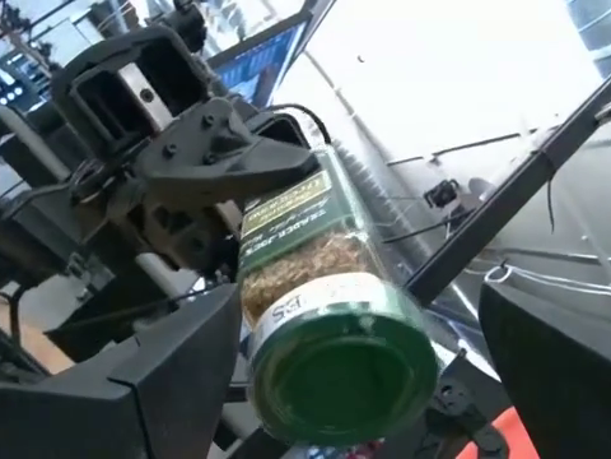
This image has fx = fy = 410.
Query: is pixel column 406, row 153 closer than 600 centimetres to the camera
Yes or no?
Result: Yes
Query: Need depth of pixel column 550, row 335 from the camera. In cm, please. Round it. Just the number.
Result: 7
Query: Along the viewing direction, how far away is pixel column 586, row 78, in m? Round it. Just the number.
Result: 2.27
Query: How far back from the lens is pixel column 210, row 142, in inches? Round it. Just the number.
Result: 8
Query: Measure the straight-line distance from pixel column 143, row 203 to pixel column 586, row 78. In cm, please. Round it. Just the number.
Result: 276
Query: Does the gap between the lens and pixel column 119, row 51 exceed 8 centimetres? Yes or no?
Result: Yes
